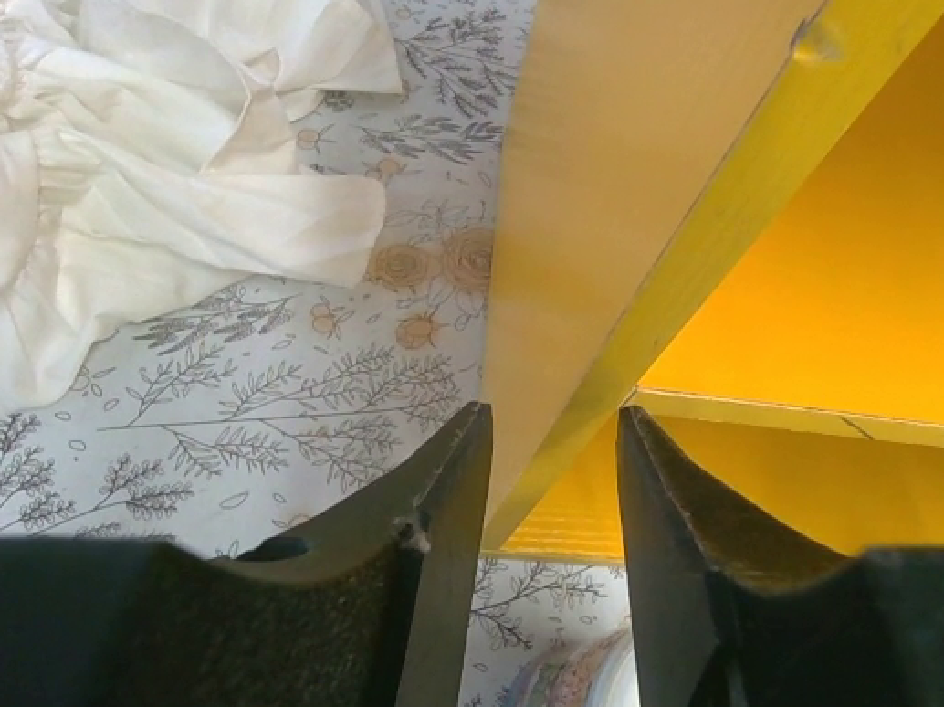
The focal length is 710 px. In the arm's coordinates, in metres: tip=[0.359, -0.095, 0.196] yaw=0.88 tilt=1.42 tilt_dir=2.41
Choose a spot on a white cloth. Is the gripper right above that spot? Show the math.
White cloth: at (159, 24)
Spot straight below the gripper: (442, 591)
Offset right in the image ≈ -0.149 m
Offset up in the image ≈ 0.207 m
Image right, in the arm's axes = (cos(yaw), sin(yaw)) = (cos(0.88), sin(0.88)) = (0.637, 0.771)
Image up, in the arm's axes = (-sin(yaw), cos(yaw)) = (-0.771, 0.637)
Move = offset right · image right + offset up · image up = -0.149 · (0.637, 0.771) + 0.207 · (-0.771, 0.637) = (-0.255, 0.017) m
New position = tip + move = (0.359, -0.095) + (-0.255, 0.017) = (0.104, -0.078) m
Distance to move = √((-0.255)² + 0.017²) = 0.256 m
Lined up (within 0.02 m)? 0.256 ≥ 0.02, so no
